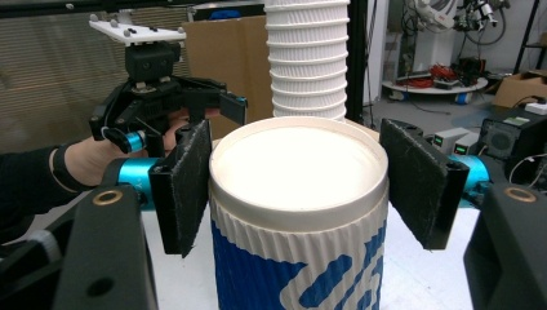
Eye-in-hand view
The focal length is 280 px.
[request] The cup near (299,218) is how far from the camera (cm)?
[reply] 7.4 cm
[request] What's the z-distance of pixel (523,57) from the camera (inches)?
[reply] 105.4 in
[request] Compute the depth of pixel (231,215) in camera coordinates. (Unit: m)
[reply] 0.082 m
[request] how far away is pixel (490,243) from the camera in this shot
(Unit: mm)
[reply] 67 mm
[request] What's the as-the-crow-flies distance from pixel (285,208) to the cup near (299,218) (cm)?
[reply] 0.5 cm
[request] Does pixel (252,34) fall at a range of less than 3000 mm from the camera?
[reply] yes
